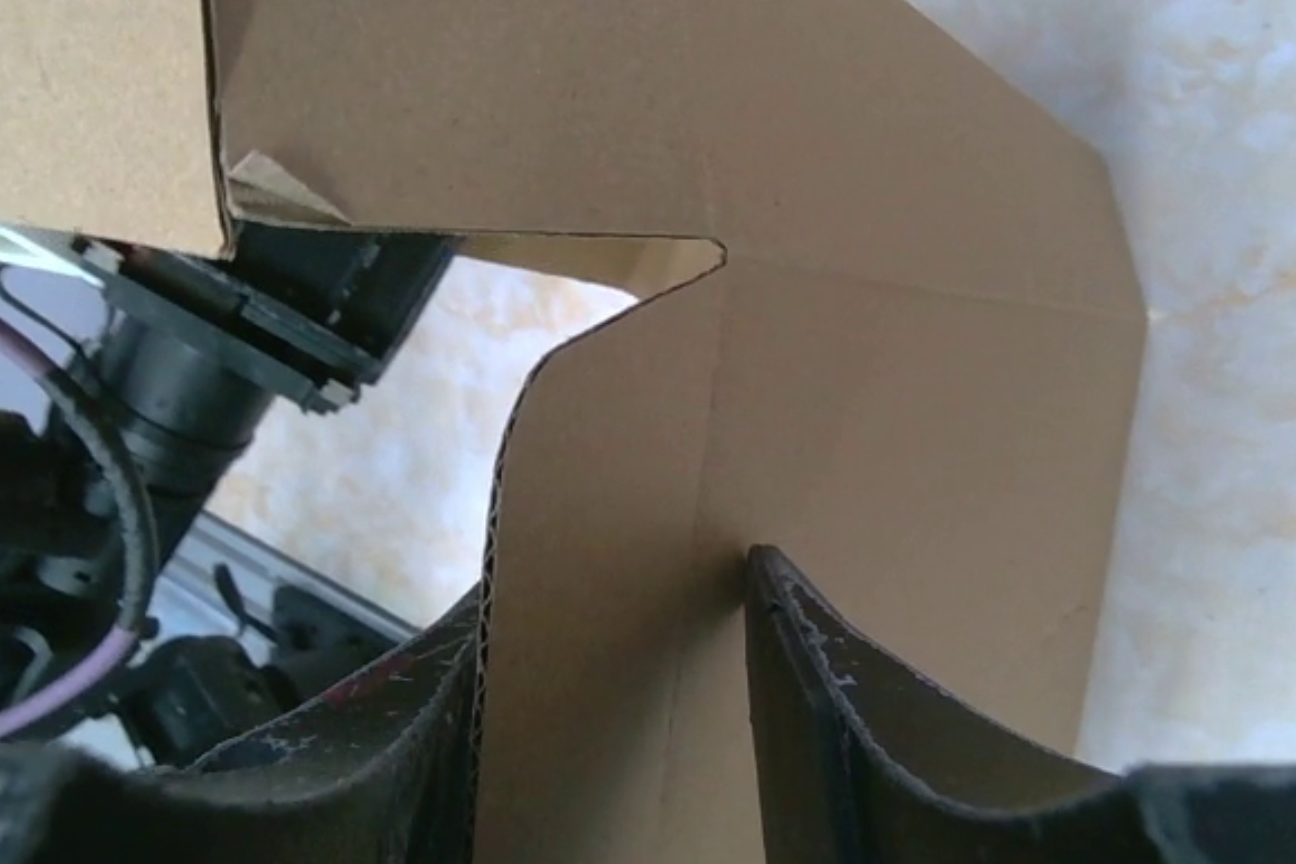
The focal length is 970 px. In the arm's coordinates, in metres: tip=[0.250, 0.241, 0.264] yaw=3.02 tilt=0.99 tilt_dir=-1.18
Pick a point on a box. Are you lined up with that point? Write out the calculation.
Box: pixel (585, 72)
Where the gripper would land if lowered straight down: (1063, 457)
Gap right in the picture ≈ 0.006 m (as if seen from straight overhead; perspective puts the point's pixel left of the landing spot)
Gap up in the picture ≈ 0.066 m
Picture right, in the arm's axes = (cos(yaw), sin(yaw)) = (cos(3.02), sin(3.02)) = (-0.993, 0.121)
Picture up, in the arm's axes = (-sin(yaw), cos(yaw)) = (-0.121, -0.993)
Move = gap right · picture right + gap up · picture up = 0.006 · (-0.993, 0.121) + 0.066 · (-0.121, -0.993) = (-0.014, -0.065) m
New position = tip + move = (0.250, 0.241) + (-0.014, -0.065) = (0.236, 0.176) m
Length of the move = √((-0.014)² + (-0.065)²) = 0.066 m
Lined up (within 0.02 m)? 0.066 ≥ 0.02, so no
